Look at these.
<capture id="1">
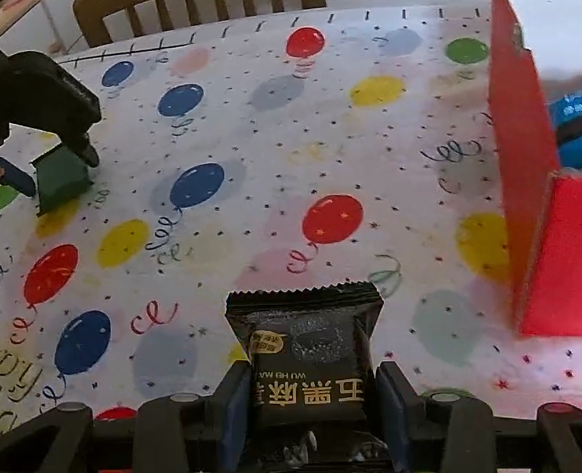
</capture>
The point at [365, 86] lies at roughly forty-one centimetres from the camera.
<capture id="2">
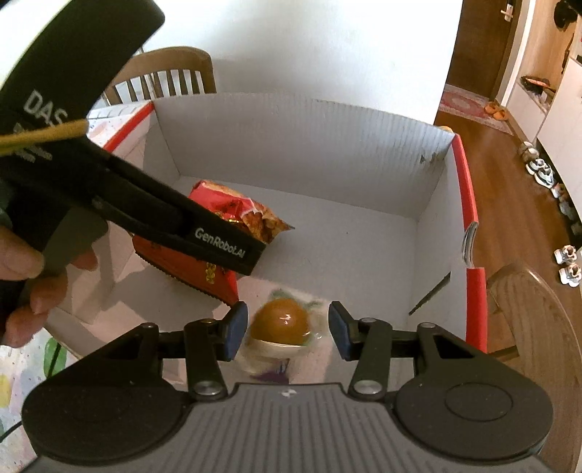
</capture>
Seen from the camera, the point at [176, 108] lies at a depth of twenty-two centimetres.
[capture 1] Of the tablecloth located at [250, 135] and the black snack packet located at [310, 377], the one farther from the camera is the tablecloth.
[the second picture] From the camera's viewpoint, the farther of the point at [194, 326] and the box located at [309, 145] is the box located at [309, 145].
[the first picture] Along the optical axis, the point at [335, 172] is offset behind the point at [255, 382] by twenty-one centimetres.
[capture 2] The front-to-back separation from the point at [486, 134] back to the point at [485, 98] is twenty-seven centimetres.
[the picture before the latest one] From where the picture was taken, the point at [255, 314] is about fourteen centimetres away.
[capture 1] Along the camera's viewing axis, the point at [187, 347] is twenty-seven centimetres out.
